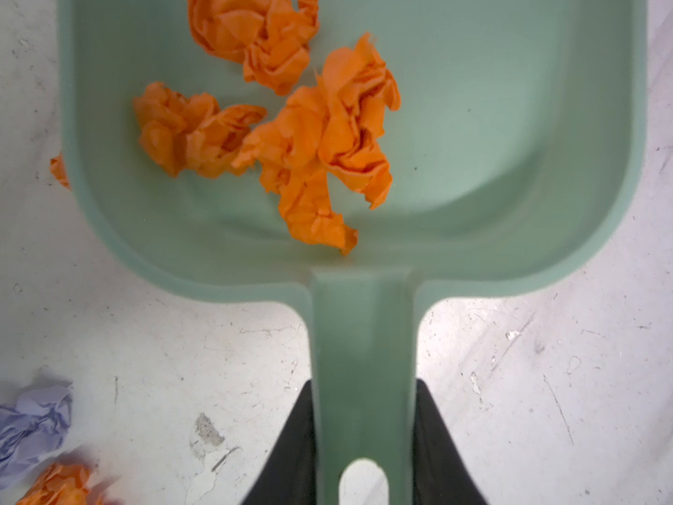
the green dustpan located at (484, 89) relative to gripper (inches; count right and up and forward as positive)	+2, +3, +2
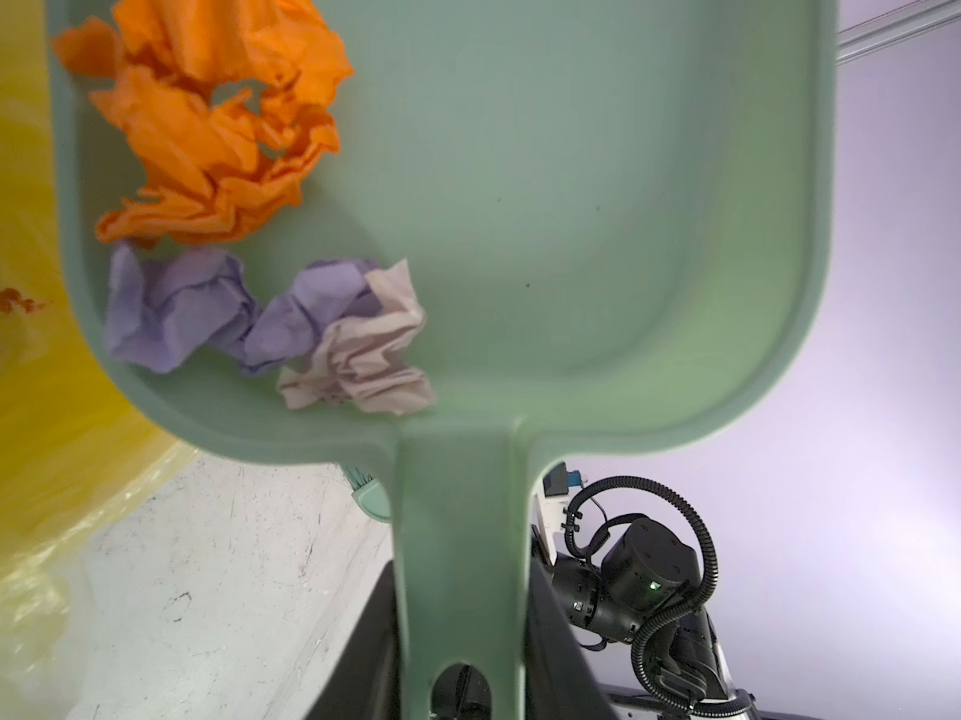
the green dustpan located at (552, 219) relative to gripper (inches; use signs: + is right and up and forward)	+1, +3, +1
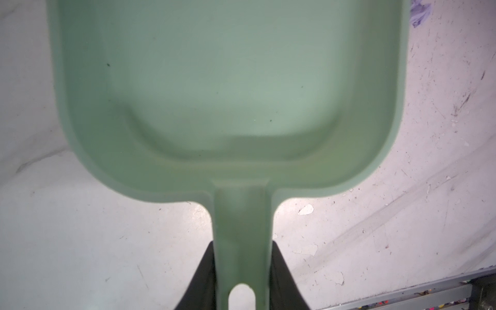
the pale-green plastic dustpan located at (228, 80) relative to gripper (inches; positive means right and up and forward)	+0, +3, +2
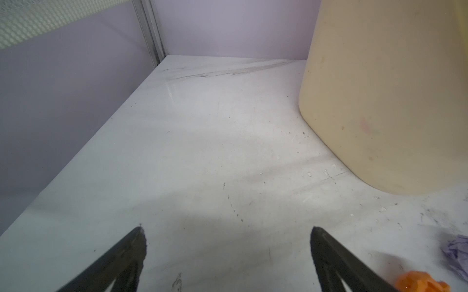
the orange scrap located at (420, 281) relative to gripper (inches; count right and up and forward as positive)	+5, -1, +0
